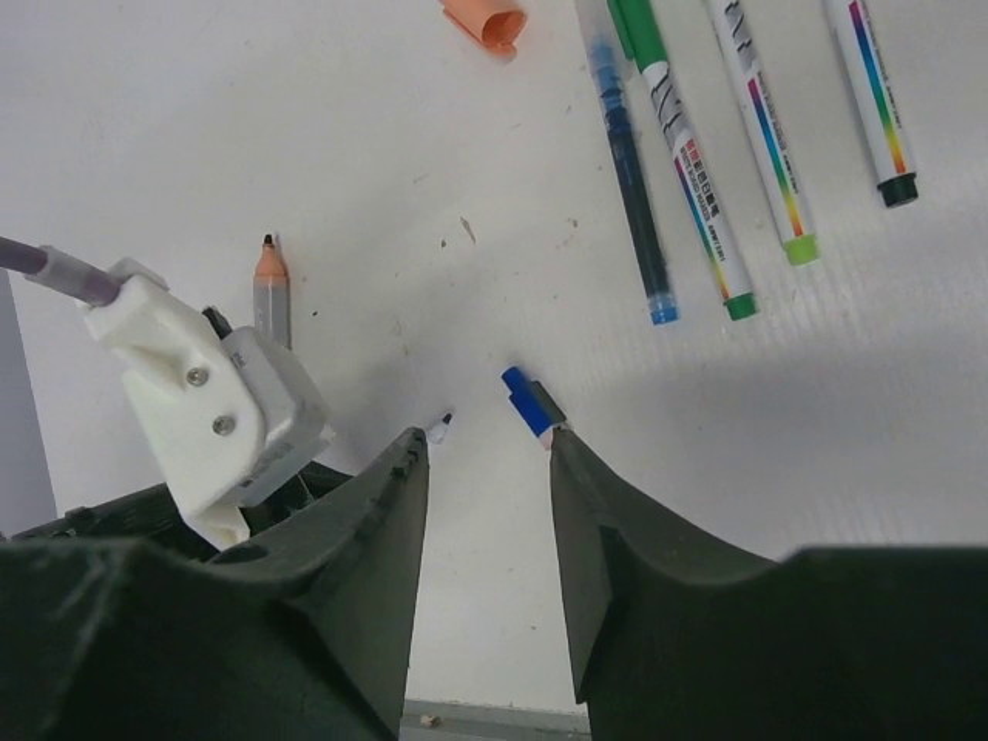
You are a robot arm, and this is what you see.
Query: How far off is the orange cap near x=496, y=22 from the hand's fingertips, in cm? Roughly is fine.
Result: 20 cm
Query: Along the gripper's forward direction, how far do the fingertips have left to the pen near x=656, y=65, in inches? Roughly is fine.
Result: 6 in
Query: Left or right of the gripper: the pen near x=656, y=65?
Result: right
